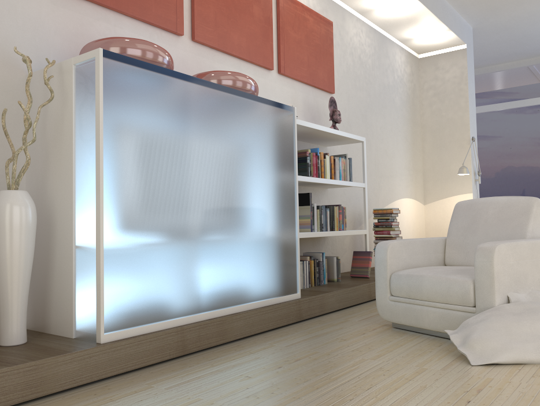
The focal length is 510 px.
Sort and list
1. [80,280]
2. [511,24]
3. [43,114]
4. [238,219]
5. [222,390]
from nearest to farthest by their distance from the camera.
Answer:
[222,390]
[80,280]
[43,114]
[238,219]
[511,24]

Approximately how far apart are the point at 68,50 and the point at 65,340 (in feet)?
5.56

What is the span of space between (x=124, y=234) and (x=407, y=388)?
1.48 metres

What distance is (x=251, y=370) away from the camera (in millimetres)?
2470

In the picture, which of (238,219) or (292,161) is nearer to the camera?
(238,219)

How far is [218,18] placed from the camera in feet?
13.4

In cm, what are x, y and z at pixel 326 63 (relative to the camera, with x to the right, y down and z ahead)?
(61, -149, 545)

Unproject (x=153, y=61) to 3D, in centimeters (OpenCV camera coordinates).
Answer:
(-64, -78, 283)

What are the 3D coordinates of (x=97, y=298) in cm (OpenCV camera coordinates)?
(-81, 45, 242)

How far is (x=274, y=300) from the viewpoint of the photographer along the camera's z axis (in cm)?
347

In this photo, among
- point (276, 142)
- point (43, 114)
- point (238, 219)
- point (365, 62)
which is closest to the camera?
point (43, 114)

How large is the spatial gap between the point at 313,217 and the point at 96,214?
7.69 feet

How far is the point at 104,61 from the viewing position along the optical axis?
247 cm

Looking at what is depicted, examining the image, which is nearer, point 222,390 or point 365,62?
point 222,390

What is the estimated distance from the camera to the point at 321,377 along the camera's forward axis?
7.67 ft

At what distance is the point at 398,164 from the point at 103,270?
17.2 feet

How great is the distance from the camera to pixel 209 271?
298 cm

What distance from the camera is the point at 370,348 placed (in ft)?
9.37

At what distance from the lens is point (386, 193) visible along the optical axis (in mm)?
6606

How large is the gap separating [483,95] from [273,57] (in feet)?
37.6

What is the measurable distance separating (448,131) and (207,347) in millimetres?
5754

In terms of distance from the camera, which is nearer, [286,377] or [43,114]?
[286,377]

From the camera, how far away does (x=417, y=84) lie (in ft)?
25.2
